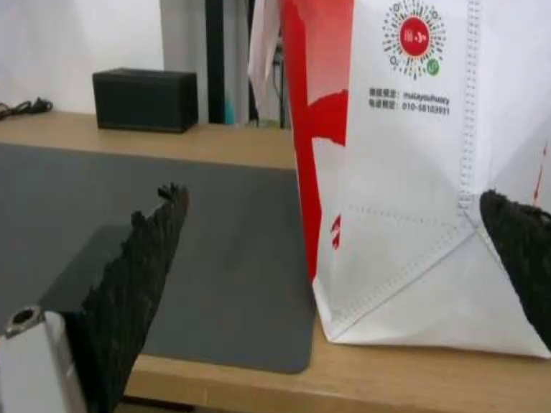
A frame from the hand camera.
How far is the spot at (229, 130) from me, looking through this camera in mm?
867
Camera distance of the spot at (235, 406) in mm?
289
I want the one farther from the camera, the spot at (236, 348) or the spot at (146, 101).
spot at (146, 101)
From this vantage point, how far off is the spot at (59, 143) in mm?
748
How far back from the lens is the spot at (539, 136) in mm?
234
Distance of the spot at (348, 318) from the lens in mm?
293
